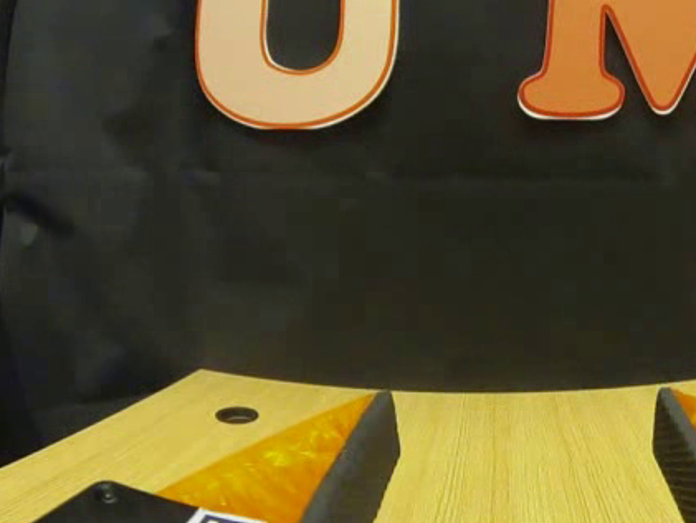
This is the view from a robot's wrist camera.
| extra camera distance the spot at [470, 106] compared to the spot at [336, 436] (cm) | 40 |
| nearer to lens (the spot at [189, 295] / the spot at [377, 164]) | spot at [377, 164] |
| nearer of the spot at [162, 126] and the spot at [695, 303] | spot at [695, 303] |
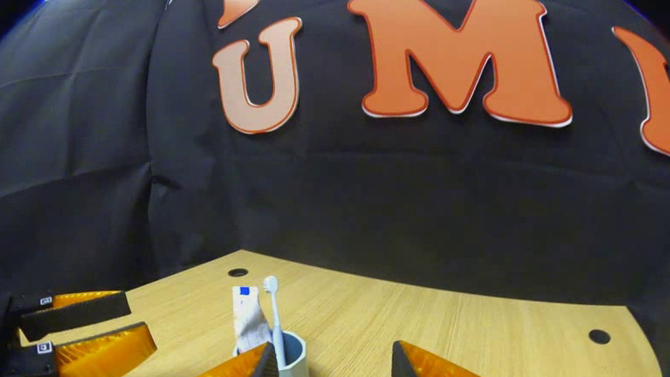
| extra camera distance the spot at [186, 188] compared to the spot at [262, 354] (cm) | 52 |
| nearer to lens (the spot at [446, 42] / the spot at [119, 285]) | spot at [446, 42] |
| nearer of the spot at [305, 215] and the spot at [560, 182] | spot at [560, 182] |
